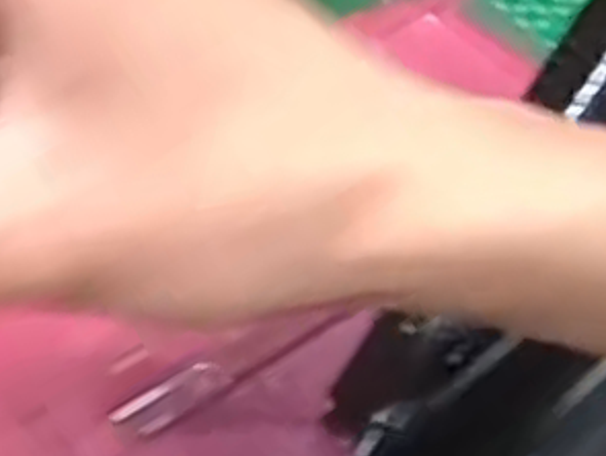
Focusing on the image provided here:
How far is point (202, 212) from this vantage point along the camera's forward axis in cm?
19.8

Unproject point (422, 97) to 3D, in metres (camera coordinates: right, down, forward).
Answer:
(0.021, -0.023, 0.217)

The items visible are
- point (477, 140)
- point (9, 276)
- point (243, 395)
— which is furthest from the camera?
point (243, 395)

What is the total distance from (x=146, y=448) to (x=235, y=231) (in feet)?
0.479

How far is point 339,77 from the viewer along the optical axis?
0.212 metres

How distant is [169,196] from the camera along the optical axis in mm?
197

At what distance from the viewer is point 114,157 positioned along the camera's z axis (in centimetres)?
19.5

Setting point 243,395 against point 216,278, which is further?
point 243,395

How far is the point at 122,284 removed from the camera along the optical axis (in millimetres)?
197

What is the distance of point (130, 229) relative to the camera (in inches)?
7.72

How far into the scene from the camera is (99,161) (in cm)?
19.5

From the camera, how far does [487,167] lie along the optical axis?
21.2cm

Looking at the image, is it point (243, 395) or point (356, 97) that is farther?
point (243, 395)

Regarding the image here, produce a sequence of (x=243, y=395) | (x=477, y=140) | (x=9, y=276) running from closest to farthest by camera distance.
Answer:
1. (x=9, y=276)
2. (x=477, y=140)
3. (x=243, y=395)

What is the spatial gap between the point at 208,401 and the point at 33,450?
4.8 cm

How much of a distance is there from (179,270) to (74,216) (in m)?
0.019

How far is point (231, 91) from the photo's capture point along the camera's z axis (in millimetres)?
198

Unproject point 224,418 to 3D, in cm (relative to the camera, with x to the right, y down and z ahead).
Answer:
(-2.1, 5.1, 33.9)

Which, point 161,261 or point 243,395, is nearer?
point 161,261

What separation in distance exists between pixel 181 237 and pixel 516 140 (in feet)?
0.211

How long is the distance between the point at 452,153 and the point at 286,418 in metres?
0.146

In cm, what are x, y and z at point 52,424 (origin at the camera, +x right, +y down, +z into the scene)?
(-6.6, 5.1, 33.0)

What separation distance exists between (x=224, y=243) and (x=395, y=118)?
38mm
